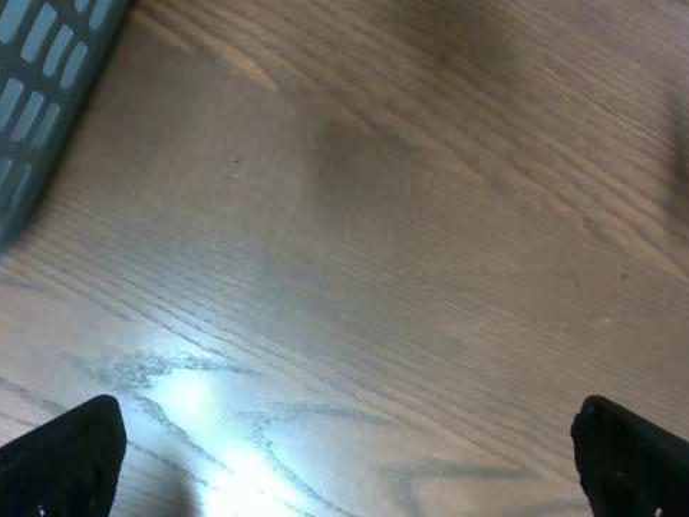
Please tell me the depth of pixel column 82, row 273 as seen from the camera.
0.304 meters.
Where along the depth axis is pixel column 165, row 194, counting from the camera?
0.309 meters.
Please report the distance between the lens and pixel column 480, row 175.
0.336 meters.
